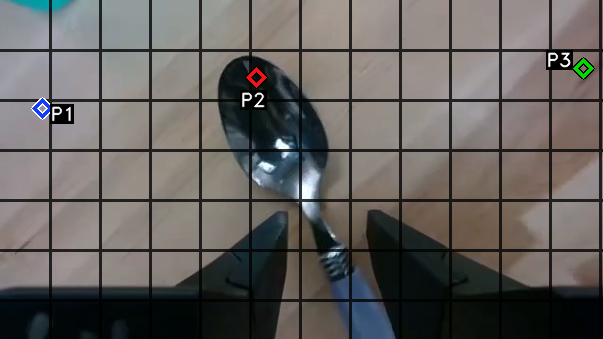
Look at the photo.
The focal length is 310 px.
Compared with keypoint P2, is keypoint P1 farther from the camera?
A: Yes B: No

A: Yes

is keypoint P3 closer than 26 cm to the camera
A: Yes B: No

A: Yes

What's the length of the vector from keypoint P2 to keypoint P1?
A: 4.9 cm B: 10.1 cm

B: 10.1 cm

